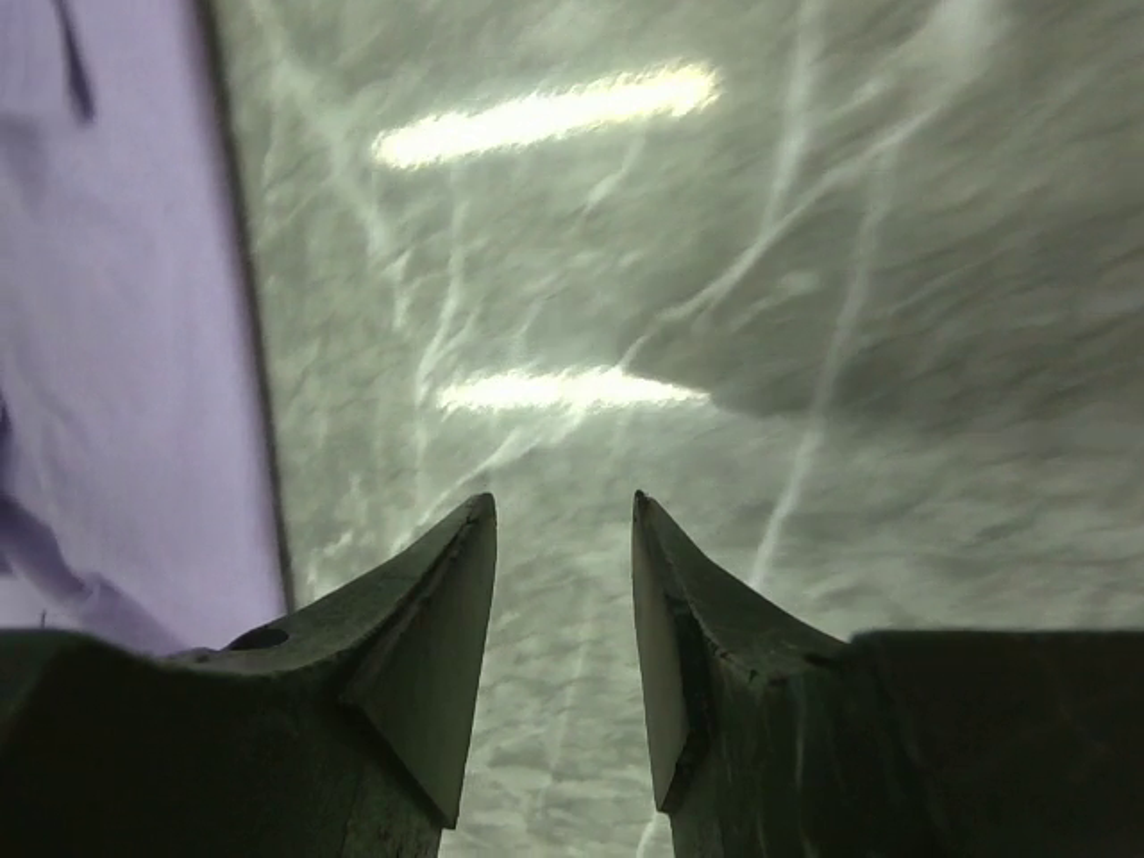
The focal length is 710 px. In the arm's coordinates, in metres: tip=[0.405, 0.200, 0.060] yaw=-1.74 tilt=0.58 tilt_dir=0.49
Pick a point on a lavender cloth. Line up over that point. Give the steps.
Lavender cloth: at (136, 504)
Going straight down, the gripper lands at: (630, 430)
Error right in the image ≈ -0.208 m
Error up in the image ≈ -0.067 m
Image right, in the arm's axes = (cos(yaw), sin(yaw)) = (cos(-1.74), sin(-1.74)) = (-0.168, -0.986)
Image up, in the arm's axes = (-sin(yaw), cos(yaw)) = (0.986, -0.168)
Move = error right × image right + error up × image up = -0.208 × (-0.168, -0.986) + (-0.067) × (0.986, -0.168) = (-0.031, 0.216) m
New position = tip + move = (0.405, 0.200) + (-0.031, 0.216) = (0.374, 0.416) m
Distance to move = √((-0.031)² + 0.216²) = 0.218 m
Lined up before the move (within 0.02 m)? 0.218 ≥ 0.02, so no
